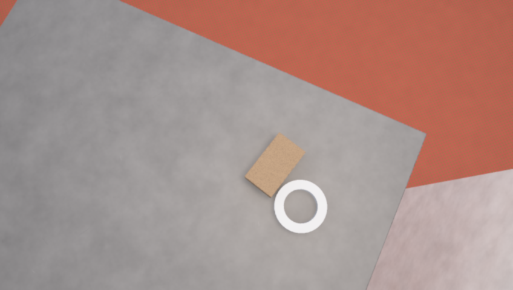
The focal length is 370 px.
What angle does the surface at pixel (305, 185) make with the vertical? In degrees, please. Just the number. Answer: 90
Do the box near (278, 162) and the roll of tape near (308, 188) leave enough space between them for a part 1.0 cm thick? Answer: No.
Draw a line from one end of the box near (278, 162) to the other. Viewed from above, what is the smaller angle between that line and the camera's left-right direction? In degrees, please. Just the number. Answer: 52
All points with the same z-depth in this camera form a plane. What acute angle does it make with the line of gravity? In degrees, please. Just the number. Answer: 79
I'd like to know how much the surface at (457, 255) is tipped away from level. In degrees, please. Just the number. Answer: 90
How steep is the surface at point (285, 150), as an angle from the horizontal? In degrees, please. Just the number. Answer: 0
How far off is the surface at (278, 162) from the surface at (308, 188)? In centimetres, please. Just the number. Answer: 8.9
